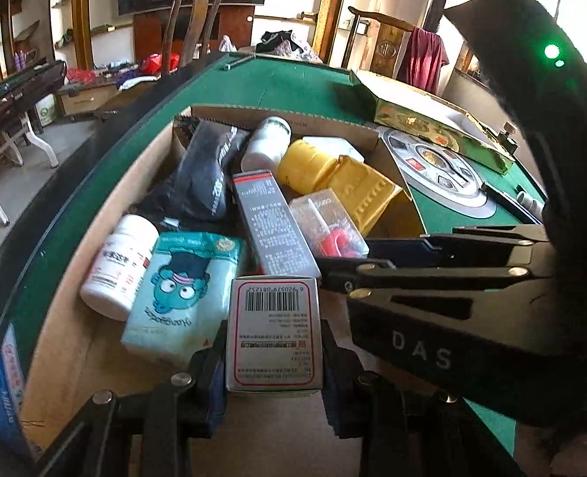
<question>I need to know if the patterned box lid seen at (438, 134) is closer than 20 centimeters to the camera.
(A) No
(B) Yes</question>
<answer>(A) No</answer>
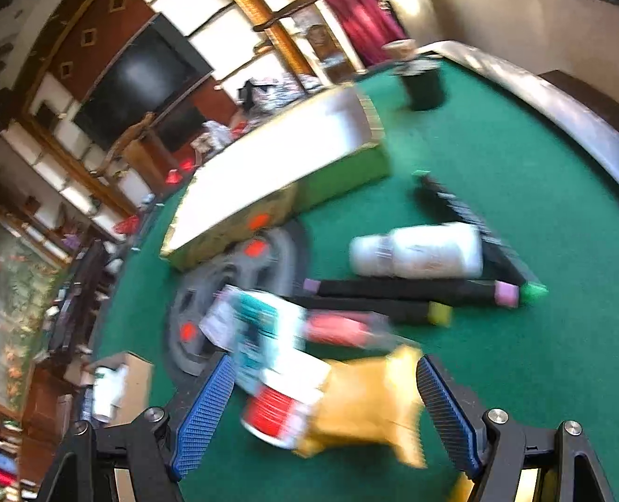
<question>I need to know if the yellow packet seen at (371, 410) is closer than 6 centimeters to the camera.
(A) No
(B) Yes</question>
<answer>(A) No</answer>
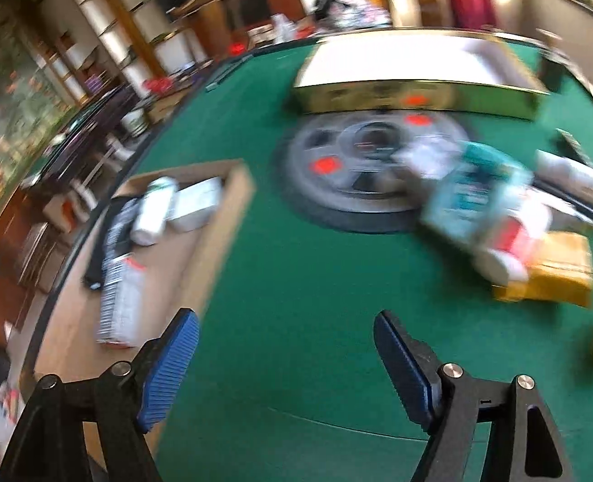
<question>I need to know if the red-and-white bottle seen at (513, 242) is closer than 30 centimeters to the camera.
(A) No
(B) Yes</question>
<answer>(B) Yes</answer>
